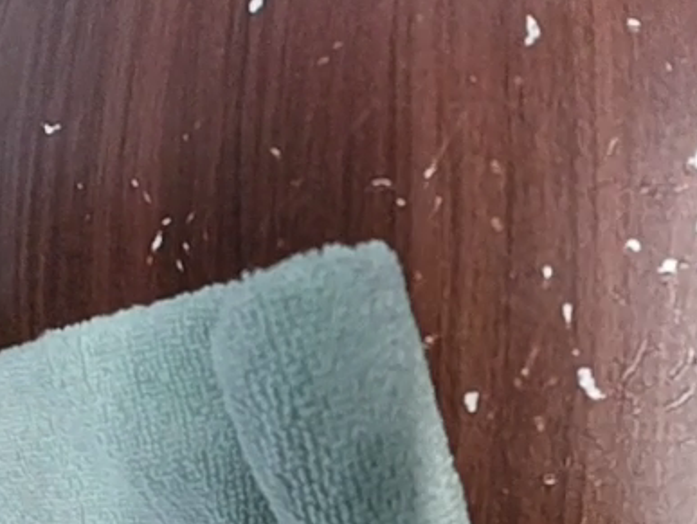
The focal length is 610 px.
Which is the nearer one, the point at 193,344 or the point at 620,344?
the point at 620,344

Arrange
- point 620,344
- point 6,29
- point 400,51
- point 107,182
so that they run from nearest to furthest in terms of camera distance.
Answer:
point 620,344 < point 400,51 < point 107,182 < point 6,29

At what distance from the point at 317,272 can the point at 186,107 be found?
0.180ft

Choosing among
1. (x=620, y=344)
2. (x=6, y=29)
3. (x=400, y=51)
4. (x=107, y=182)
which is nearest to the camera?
(x=620, y=344)

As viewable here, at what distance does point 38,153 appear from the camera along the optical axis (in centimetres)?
15.4

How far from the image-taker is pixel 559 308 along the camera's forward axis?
0.331ft

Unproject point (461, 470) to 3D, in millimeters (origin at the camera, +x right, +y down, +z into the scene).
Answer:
(20, 37, 103)

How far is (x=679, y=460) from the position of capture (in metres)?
0.089

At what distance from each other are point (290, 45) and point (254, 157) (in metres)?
0.027

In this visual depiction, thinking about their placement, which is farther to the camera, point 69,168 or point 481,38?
point 69,168

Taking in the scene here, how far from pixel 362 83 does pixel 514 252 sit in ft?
0.153

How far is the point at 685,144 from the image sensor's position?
0.097 meters

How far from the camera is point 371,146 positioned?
0.118m

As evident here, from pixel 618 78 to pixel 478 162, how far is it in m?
0.032

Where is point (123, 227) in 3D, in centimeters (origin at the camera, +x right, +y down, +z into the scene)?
(-5.4, -0.9, 13.8)

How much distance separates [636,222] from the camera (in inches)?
3.86

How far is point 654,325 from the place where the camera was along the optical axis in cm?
9.4

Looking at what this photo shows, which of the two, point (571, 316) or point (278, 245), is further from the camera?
point (278, 245)

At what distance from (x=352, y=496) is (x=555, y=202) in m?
0.063

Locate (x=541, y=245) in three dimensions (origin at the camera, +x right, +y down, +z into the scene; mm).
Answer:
(34, -3, 104)

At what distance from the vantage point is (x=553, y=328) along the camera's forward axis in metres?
0.101

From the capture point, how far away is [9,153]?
0.160 metres

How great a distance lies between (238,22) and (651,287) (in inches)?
4.21
